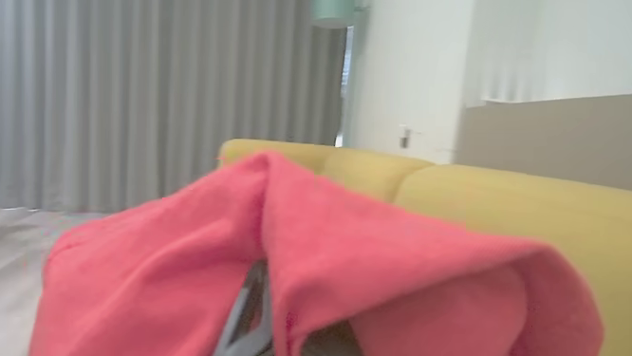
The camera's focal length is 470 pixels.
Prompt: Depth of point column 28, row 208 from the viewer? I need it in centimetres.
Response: 343.3cm.

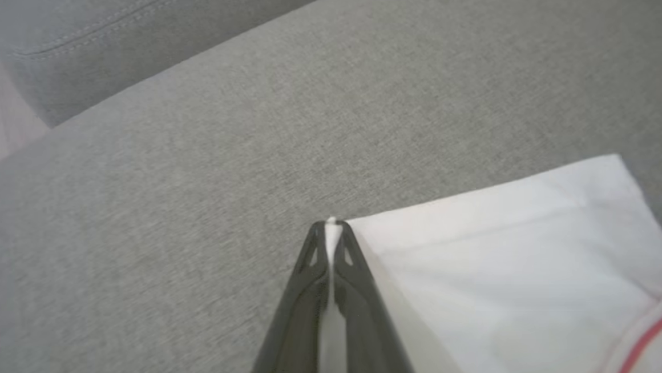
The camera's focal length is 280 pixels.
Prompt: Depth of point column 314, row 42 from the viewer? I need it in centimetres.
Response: 15.8cm.

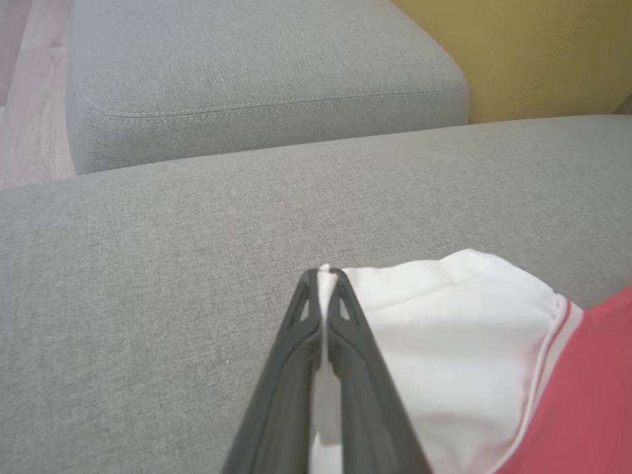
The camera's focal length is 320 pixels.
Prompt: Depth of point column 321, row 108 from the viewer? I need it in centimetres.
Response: 40.1cm.

